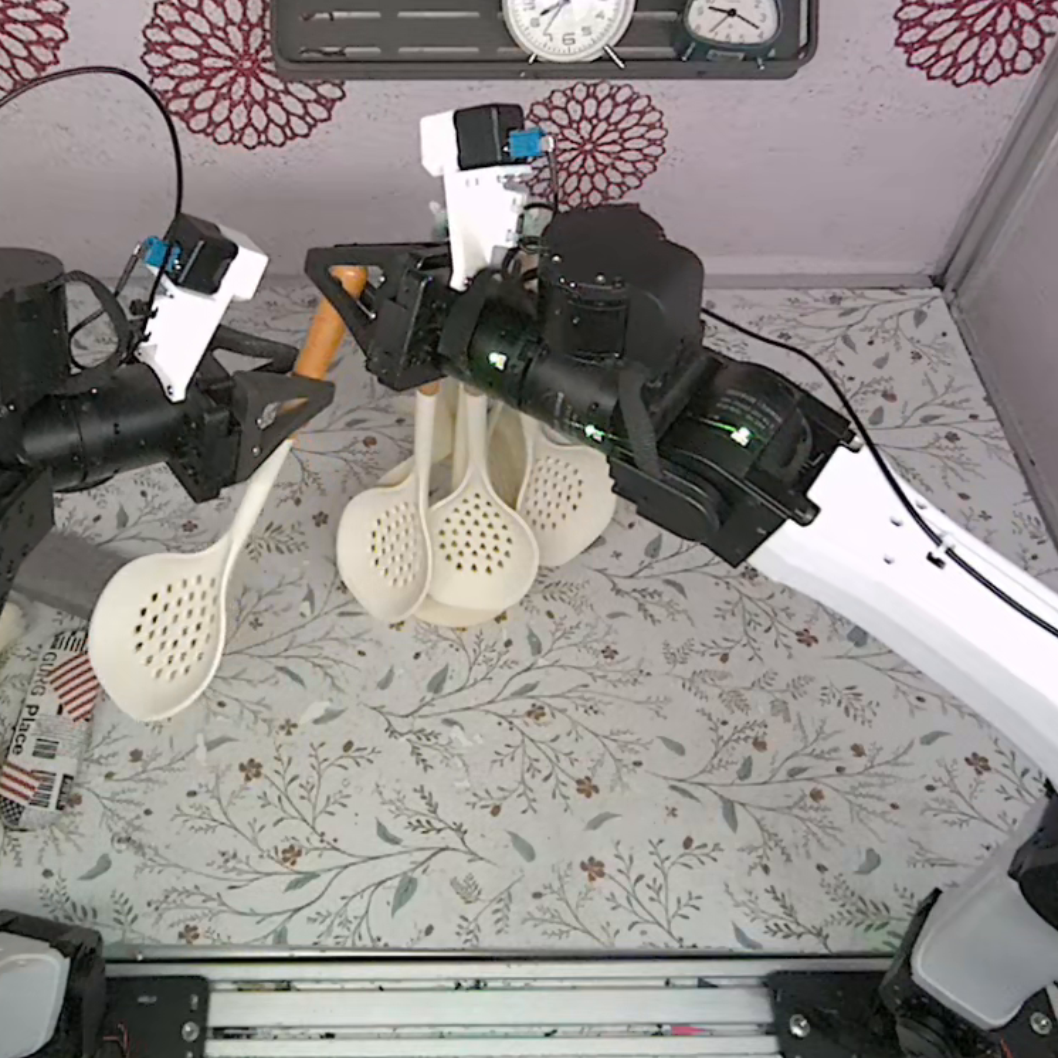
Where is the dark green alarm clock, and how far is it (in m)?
(735, 9), 0.915 m
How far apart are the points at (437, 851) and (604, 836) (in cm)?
13.5
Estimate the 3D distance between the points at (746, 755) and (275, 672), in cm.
40.9
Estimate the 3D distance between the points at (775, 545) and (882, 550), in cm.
4.4
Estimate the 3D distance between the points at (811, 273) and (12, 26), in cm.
92.8
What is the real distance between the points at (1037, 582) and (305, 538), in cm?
68.6
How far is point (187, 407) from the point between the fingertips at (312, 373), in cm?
10.6
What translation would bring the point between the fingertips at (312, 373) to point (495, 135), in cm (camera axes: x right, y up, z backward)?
10.1, 11.6, 13.0
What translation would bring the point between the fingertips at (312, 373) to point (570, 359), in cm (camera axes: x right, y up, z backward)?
13.2, 0.5, 16.9
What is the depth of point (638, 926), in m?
0.806
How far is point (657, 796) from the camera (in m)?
0.870
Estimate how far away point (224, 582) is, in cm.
69.4
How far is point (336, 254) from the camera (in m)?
0.578
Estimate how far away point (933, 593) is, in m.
0.443
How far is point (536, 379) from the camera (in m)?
0.512
